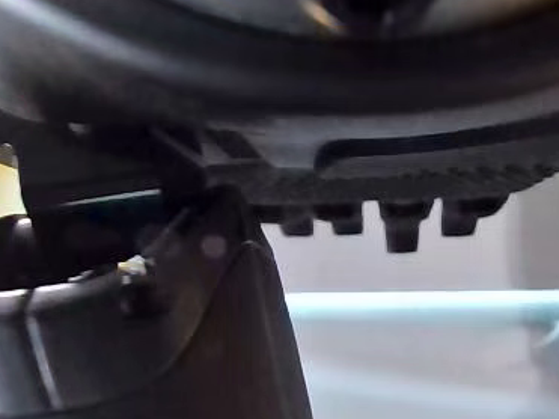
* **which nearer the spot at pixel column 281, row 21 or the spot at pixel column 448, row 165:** the spot at pixel column 281, row 21
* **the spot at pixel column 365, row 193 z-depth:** 9.1 cm
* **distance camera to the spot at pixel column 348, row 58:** 6.4 cm
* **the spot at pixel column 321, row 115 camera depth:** 6.8 cm
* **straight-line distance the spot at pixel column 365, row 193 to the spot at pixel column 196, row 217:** 3.7 cm
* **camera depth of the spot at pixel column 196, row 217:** 6.9 cm
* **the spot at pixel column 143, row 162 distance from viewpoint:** 7.2 cm
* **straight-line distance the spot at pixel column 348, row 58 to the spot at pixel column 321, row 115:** 0.8 cm
